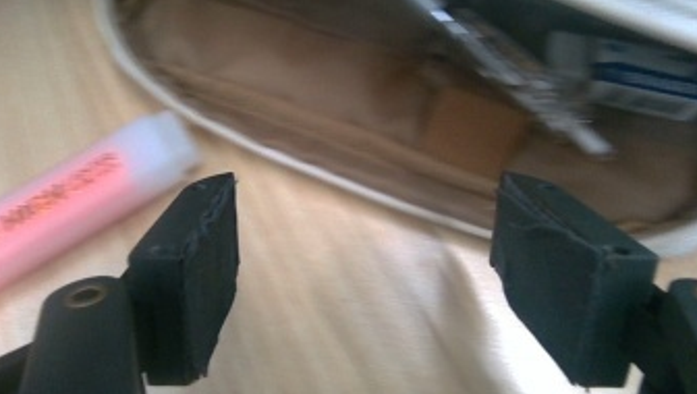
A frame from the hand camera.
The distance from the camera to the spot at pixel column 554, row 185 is 9.1 cm.
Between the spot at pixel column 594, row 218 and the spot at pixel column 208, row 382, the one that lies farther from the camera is the spot at pixel column 208, row 382.
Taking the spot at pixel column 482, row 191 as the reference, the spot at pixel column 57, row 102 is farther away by 2.7 cm.
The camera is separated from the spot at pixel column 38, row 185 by 13.1 cm.
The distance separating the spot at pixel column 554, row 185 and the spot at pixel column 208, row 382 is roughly 10.0 cm.
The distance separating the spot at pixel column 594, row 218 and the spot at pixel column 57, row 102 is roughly 17.4 cm.
